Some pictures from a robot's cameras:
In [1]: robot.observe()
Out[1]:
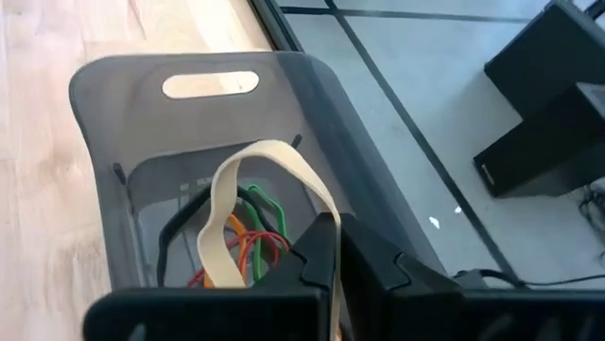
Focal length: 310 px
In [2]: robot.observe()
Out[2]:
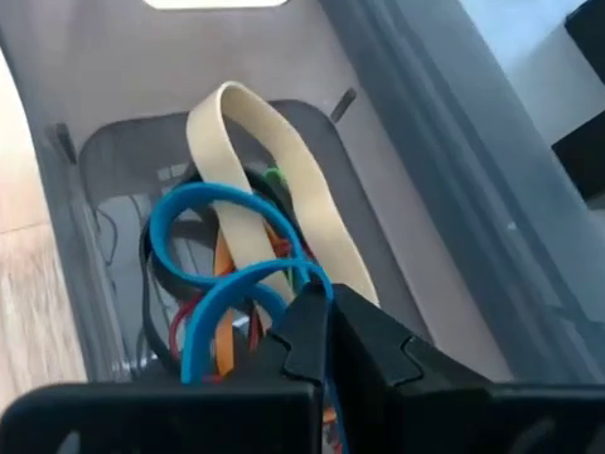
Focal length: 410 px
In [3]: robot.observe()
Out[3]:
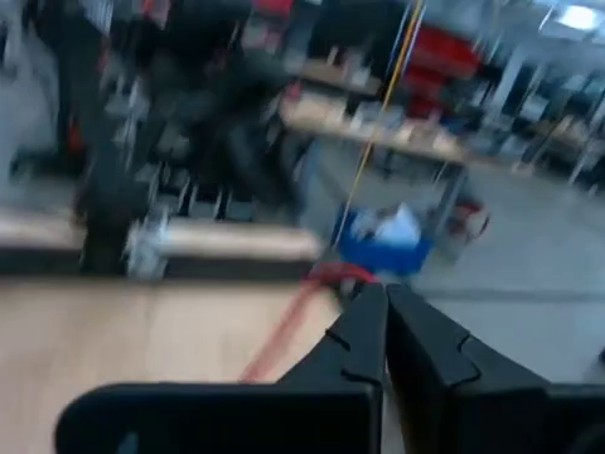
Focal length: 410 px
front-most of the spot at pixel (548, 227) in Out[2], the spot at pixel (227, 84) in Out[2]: spot at pixel (548, 227) in Out[2]
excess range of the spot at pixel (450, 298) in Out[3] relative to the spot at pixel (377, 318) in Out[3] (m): 2.3
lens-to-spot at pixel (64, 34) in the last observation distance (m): 0.6
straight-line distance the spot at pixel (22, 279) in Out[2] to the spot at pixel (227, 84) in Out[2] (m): 0.1
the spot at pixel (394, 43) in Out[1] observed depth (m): 2.0
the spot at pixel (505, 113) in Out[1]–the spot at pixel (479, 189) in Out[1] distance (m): 0.8
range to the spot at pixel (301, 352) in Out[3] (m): 0.6
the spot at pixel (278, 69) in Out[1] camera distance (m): 0.2
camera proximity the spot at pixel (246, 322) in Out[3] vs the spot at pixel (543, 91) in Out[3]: spot at pixel (246, 322) in Out[3]
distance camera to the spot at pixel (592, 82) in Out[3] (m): 4.8
